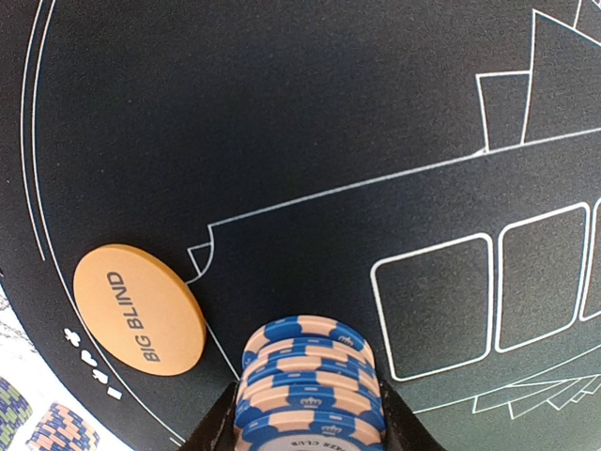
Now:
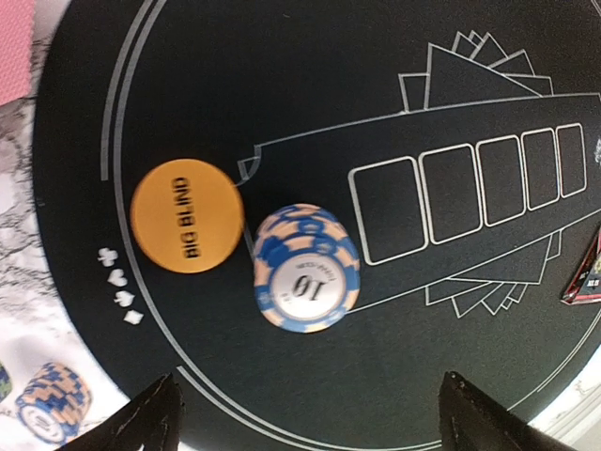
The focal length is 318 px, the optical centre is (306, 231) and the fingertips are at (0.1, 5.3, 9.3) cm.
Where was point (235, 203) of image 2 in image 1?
[189, 309]
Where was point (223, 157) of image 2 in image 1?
[167, 242]
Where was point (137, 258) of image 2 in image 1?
[98, 346]
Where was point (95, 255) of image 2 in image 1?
[61, 332]
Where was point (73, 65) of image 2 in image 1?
out of view
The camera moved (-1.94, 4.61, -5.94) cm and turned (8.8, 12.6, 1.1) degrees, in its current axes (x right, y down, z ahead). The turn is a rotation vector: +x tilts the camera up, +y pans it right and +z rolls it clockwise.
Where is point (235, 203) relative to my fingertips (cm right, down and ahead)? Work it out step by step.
Same point in image 1: (189, 309)
Lens distortion: small
Without the rotation = (189, 309) rotated by (-8.8, -12.6, -1.1) degrees = (93, 380)
Parallax in y = 380 − 203 = 177 px
Pixels from centre = 380 − 231 = 149 px
Depth = (focal length × move down − pixels from centre × move ahead) / parallax = (318 × 4.61 − 149 × (-5.94)) / 177 = (1465.98 − (-885.06)) / 177 = 2351.04 / 177 = 13.3 cm
Right of the camera = (x − centre x) × depth / focal length = (235 − 306) × 13.3 / 318 = -3.0 cm
Down from the camera = (y − centre y) × depth / focal length = (203 − 231) × 13.3 / 318 = -1.2 cm
Offset = (right, down, depth) − fingertips = (-3.0, -1.2, 13.3) − (0.1, 5.3, 9.3) = (-3.1, -6.5, 4.0) cm
If I closed now, would that point be between the fingertips? no
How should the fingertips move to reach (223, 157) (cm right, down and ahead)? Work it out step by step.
Same point in image 1: (167, 242)
Lens distortion: small
Without the rotation = (167, 242) rotated by (-8.8, -12.6, -1.1) degrees = (70, 301)
Parallax in x = 70 − 223 = -153 px
Pixels from centre = 70 − 306 = -236 px
Depth = (focal length × move right − pixels from centre × move ahead) / parallax = (318 × (-1.94) − (-236) × (-5.94)) / (-153) = (-616.92 − 1401.84) / (-153) = -2018.76 / (-153) = 13.2 cm
Right of the camera ≈ -3.6 cm
Down from the camera ≈ -3.2 cm
Offset = (right, down, depth) − fingertips = (-3.6, -3.2, 13.2) − (0.1, 5.3, 9.3) = (-3.7, -8.5, 3.9) cm
If I closed now, would that point be between the fingertips? no
